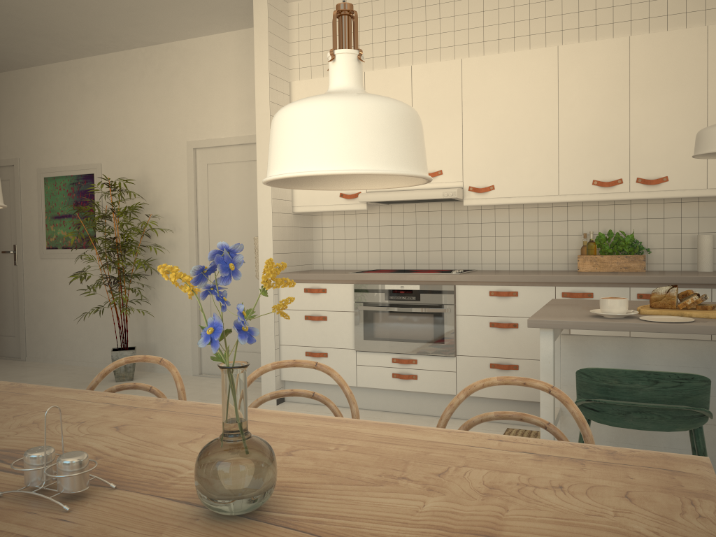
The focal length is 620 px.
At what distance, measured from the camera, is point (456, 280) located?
151 inches

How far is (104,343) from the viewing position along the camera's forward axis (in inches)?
229

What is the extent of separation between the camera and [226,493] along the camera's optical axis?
2.77 ft

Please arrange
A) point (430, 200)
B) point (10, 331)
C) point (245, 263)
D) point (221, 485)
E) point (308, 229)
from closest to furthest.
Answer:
1. point (221, 485)
2. point (430, 200)
3. point (308, 229)
4. point (245, 263)
5. point (10, 331)

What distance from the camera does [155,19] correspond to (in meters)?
4.82

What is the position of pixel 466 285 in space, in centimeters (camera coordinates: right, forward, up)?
(67, 386, -13)

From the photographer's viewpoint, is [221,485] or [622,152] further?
[622,152]

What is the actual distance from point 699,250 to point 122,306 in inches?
174

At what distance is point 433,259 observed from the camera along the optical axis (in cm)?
451

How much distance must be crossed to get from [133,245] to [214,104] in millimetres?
1423

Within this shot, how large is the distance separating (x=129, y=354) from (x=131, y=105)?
222 cm

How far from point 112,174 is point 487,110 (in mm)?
3532

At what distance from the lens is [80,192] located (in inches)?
230

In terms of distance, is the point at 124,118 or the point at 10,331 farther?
the point at 10,331

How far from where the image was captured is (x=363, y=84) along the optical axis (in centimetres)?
431

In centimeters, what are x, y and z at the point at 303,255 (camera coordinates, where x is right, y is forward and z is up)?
(-42, 474, 6)

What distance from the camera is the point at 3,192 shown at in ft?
20.8

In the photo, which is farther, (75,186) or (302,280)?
(75,186)

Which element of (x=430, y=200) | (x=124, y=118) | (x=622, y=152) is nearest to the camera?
(x=622, y=152)

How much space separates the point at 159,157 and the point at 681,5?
162 inches

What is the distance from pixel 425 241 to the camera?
453cm

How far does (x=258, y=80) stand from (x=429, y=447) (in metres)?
3.66

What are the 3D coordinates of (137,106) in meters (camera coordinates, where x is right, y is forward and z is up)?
(-1.97, 5.54, 1.41)
